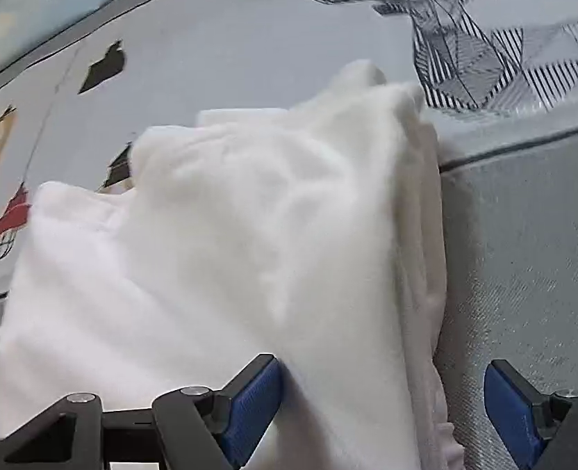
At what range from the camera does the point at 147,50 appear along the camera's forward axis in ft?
1.458

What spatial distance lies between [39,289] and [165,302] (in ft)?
0.252

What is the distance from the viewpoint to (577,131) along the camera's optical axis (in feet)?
0.699

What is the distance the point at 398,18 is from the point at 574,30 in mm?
113

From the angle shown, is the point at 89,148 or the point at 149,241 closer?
the point at 149,241

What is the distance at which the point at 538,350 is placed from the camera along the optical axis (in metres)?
0.176

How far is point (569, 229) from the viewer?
0.193 meters

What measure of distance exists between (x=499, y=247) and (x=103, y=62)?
1.384 ft

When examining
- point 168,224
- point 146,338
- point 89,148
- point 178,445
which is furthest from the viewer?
point 89,148

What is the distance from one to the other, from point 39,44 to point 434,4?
53.8 cm

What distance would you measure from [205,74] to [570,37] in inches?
9.96

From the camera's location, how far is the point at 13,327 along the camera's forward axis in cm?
21.4

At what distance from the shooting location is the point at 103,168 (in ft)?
1.228

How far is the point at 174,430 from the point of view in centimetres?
8.5

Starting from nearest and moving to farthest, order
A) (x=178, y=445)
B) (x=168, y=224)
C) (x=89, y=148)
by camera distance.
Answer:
(x=178, y=445)
(x=168, y=224)
(x=89, y=148)

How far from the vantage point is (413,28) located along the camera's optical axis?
11.76 inches

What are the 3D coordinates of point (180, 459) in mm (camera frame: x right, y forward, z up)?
(-18, 75, -35)

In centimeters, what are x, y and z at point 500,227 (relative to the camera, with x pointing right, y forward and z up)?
(8.9, 20.9, 0.4)

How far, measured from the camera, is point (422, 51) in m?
0.284

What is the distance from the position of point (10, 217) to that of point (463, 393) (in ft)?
1.291

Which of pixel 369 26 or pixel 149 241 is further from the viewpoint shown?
pixel 369 26

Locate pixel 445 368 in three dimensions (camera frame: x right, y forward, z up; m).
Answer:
(0.059, 0.189, -0.051)

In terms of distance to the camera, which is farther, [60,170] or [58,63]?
[58,63]
